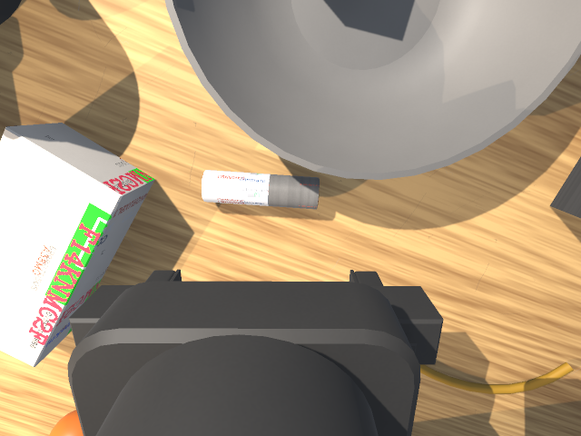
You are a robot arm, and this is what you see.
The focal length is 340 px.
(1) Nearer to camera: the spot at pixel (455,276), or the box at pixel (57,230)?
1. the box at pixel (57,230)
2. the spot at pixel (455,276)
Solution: 1
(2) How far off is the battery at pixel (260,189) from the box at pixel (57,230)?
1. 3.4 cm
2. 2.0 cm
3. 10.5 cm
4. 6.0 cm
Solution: 3
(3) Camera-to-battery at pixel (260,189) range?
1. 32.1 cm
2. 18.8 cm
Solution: 2
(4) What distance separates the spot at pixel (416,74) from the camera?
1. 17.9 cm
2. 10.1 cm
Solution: 1
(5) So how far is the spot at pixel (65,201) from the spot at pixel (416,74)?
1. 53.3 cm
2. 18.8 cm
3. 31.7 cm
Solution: 2
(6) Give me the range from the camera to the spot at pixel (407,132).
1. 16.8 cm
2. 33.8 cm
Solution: 1
